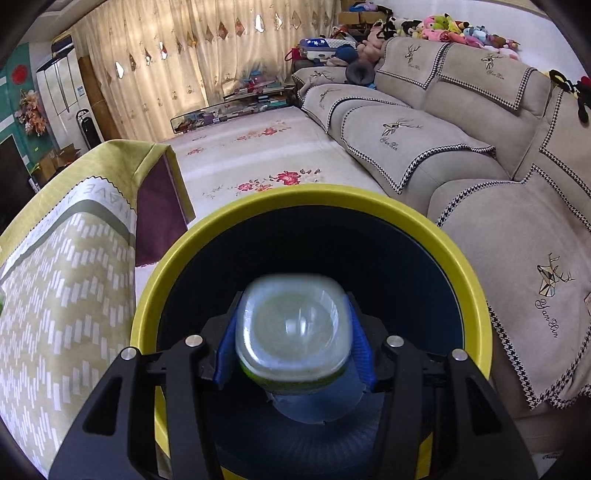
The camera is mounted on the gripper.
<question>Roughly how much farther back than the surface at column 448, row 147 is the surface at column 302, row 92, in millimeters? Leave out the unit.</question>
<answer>931</answer>
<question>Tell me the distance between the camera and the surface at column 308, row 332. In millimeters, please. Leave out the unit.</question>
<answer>94</answer>
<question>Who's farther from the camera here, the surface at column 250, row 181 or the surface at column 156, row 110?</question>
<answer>surface at column 156, row 110</answer>
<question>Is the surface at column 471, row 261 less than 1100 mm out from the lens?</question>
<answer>Yes.</answer>
